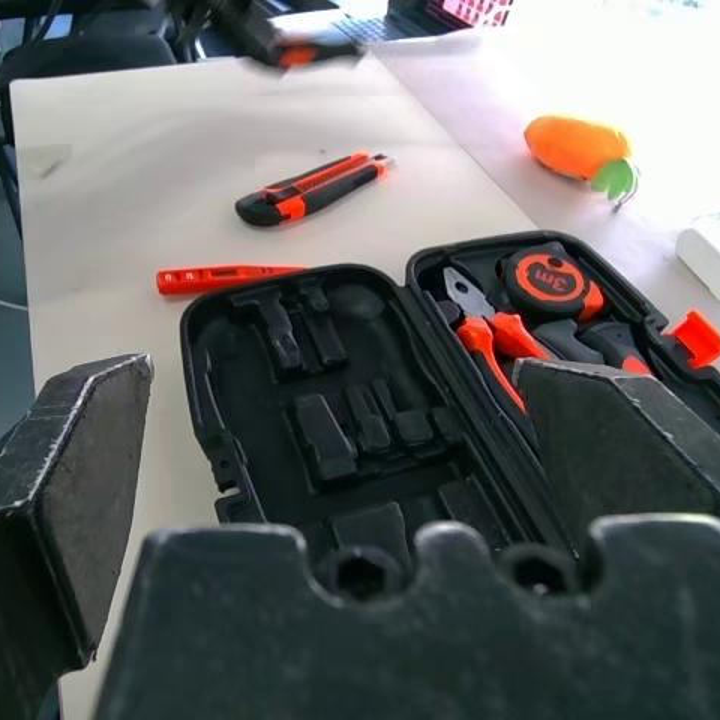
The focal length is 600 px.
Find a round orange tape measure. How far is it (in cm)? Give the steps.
Location: (548, 285)
Edges: (517, 252), (578, 319)
Span in the image = √((578 - 517)² + (319 - 252)²) = 91 px
Physical span ≈ 5.9 cm
Distance from the camera = focal length · physical span / span in the image = 600 · 5.9 / 91 = 38.9 cm
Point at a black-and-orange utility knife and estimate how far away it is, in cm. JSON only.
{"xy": [294, 198], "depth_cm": 43.9}
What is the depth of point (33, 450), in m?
0.063
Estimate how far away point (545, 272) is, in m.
0.383
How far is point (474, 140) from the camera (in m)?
0.520
